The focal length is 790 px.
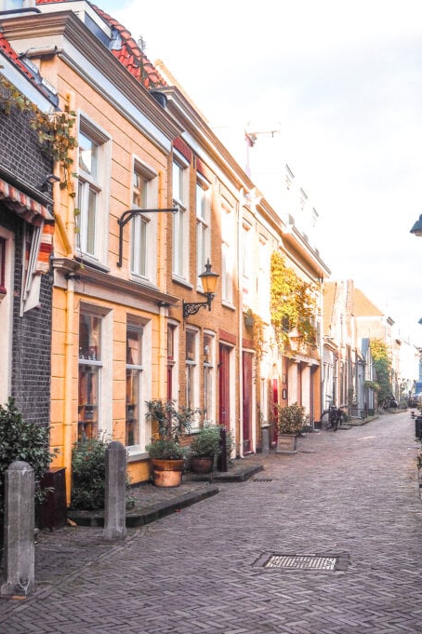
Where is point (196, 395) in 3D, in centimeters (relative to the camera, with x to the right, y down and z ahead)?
(-30, 163, 1640)

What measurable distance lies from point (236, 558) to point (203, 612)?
194 cm

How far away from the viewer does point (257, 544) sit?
8.31 meters

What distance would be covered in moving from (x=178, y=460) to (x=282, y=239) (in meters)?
14.1

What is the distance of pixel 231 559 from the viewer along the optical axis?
24.6 ft

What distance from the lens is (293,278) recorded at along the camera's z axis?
24176 millimetres

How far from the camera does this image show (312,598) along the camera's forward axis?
609 cm

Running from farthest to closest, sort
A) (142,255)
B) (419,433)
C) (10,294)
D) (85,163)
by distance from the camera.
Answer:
(419,433) → (142,255) → (85,163) → (10,294)

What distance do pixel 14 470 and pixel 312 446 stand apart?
58.9 feet

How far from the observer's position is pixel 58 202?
1019 centimetres

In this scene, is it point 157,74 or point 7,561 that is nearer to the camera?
point 7,561

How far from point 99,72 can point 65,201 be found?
90.5 inches

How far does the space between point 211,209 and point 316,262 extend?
14255 mm

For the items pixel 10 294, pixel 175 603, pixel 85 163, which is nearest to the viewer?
pixel 175 603

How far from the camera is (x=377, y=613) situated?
222 inches

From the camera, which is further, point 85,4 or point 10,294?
point 85,4

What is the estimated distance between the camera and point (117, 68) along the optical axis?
11.8m

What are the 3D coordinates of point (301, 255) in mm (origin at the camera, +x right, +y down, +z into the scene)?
(3398, -2297, 29545)

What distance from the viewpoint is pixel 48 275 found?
9792 mm

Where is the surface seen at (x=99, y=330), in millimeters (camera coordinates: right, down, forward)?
(-1665, 196, 11858)

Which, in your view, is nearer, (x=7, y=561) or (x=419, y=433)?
(x=7, y=561)

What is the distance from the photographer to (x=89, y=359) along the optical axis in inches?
447

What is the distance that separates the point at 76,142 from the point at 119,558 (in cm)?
550
